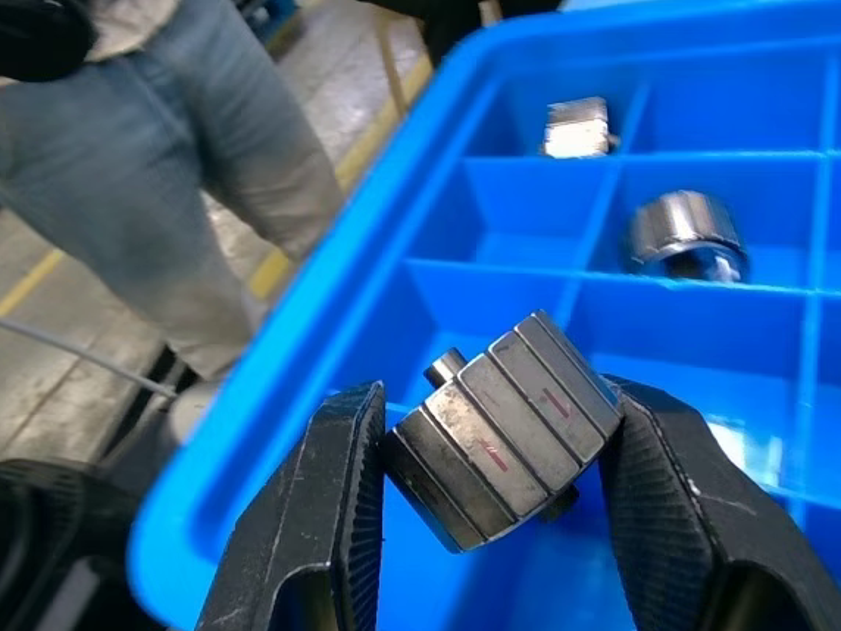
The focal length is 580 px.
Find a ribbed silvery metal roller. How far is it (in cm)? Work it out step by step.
Pixel: (490, 455)
Edges: (419, 509), (583, 359)
Size in pixels = √((583 − 419)² + (509 − 359)²) = 222 px
True size ≈ 3.4 cm
Distance from the camera = focal length × true size / size in pixels = 580 × 3.4 / 222 = 8.9 cm
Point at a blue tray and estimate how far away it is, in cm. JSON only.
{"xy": [754, 80], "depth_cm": 16.8}
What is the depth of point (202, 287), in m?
0.800
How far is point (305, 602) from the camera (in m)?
0.062
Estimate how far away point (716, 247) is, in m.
0.157
